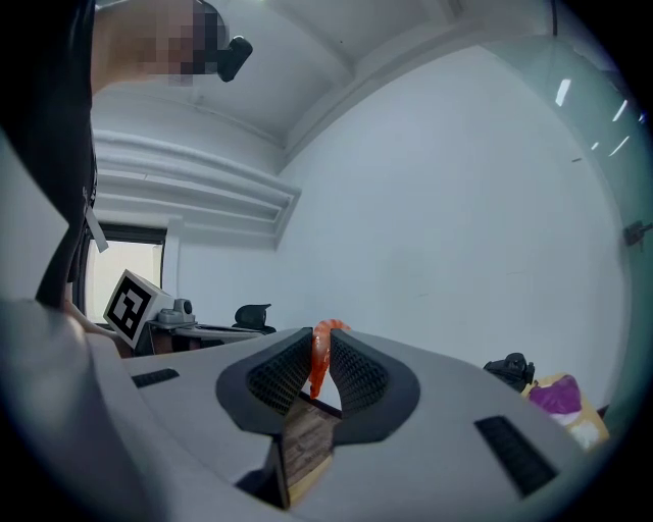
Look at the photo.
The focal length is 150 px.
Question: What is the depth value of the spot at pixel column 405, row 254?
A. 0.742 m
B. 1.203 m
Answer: A.

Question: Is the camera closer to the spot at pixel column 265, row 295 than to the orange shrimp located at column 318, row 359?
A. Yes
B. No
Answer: B.

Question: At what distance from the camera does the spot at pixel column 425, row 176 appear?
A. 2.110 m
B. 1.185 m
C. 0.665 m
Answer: C.

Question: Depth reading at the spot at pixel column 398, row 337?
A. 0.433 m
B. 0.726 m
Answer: B.

